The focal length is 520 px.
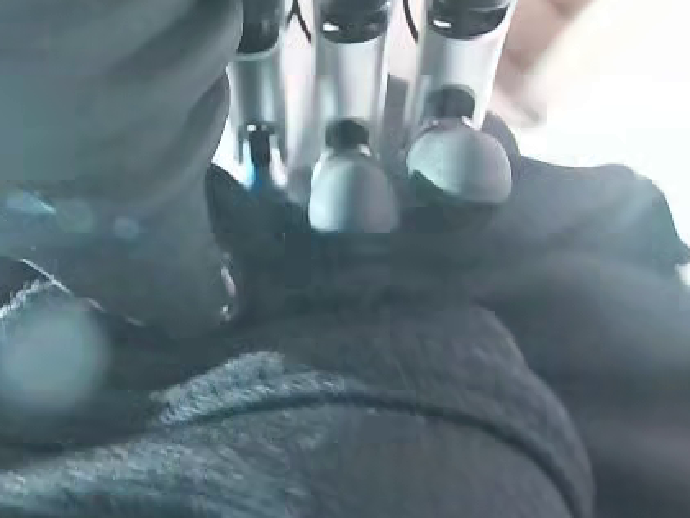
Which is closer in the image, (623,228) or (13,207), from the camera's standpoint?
(13,207)

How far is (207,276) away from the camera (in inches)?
3.37

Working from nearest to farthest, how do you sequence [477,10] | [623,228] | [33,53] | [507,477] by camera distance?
[33,53]
[507,477]
[477,10]
[623,228]

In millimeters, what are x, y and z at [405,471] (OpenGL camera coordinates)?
(9, -30, -75)

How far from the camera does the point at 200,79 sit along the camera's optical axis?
7.3 cm

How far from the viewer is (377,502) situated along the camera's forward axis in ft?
0.232

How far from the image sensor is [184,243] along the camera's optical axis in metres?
0.080

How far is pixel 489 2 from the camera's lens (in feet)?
0.388

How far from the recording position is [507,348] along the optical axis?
0.319 feet

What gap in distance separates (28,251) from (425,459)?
0.223ft

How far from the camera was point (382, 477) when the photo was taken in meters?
0.073

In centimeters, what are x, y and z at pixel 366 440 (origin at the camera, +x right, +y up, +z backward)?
(0.3, -2.7, -7.7)

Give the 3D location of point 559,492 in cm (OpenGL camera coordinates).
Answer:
(3.3, -3.7, -8.6)

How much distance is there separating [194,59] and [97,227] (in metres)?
0.028

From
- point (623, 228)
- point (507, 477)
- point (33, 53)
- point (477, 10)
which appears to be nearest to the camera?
point (33, 53)

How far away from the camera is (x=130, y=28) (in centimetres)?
6.3

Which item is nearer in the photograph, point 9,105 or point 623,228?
point 9,105

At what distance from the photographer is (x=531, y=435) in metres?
0.087

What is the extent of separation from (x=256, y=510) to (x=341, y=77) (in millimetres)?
98

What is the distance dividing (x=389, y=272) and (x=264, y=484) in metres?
0.055

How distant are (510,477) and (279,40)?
0.312 feet

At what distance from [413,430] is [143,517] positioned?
0.041 m
